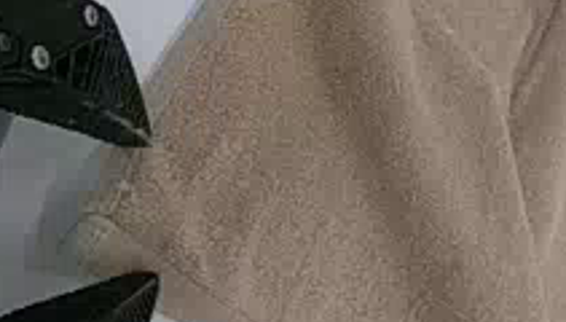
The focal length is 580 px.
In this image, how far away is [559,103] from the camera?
0.354 metres

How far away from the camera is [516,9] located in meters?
0.360

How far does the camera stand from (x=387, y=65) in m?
0.273

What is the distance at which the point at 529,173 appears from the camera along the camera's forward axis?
338 millimetres

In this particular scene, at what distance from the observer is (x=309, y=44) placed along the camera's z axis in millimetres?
271

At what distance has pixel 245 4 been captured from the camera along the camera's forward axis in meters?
0.258

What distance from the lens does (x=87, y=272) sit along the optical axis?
0.212 meters

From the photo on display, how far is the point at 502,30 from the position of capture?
13.82 inches

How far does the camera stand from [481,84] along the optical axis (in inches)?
12.42
